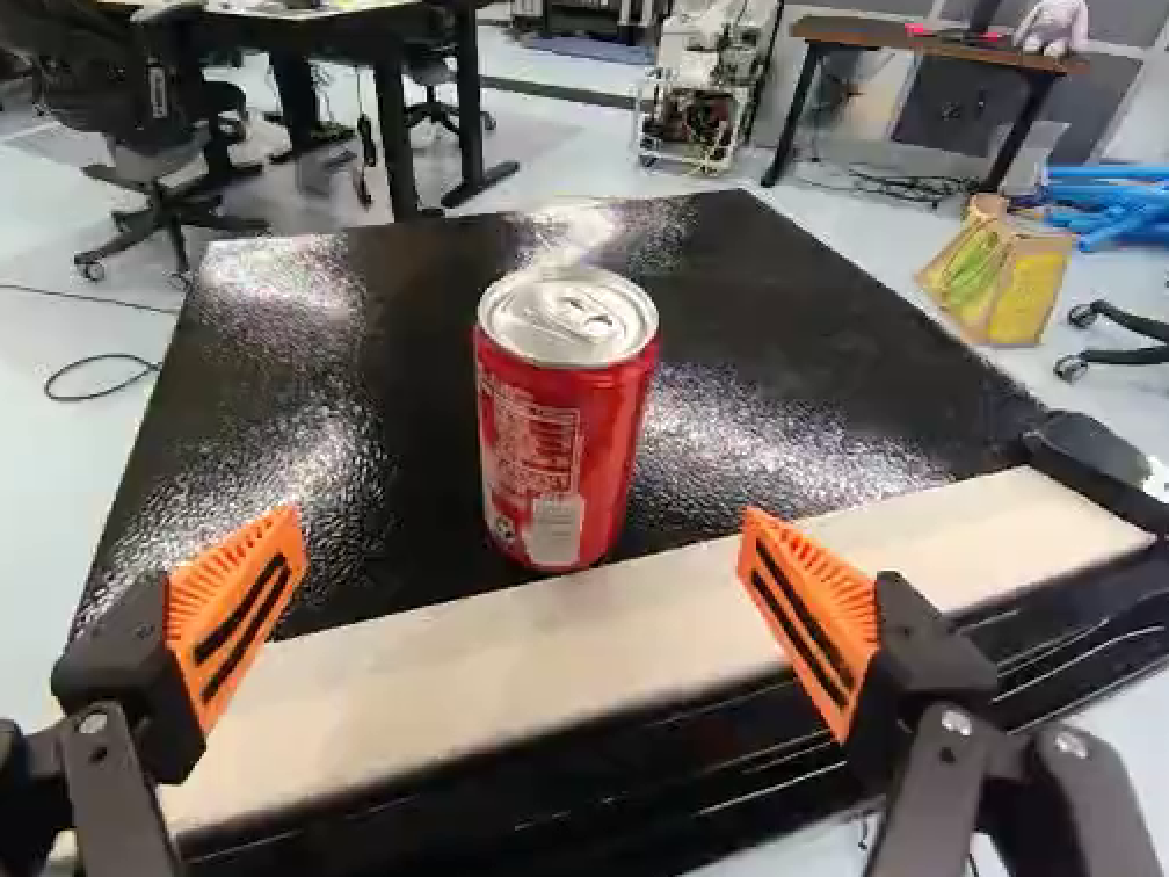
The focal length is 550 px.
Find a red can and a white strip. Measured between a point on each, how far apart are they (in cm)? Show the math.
Red can: pixel (567, 335), depth ~ 16.1 cm
White strip: pixel (353, 706), depth ~ 17.9 cm
Offset across the image ~ 13.6 cm
Depth offset = 17.9 - 16.1 = 1.8 cm
Distance = sqrt(offset across the image**2 + depth offset**2) = sqrt(13.6**2 + 1.8**2) = 13.7 cm
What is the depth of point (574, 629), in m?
0.20
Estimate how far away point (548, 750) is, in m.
0.17
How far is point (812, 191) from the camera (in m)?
2.63
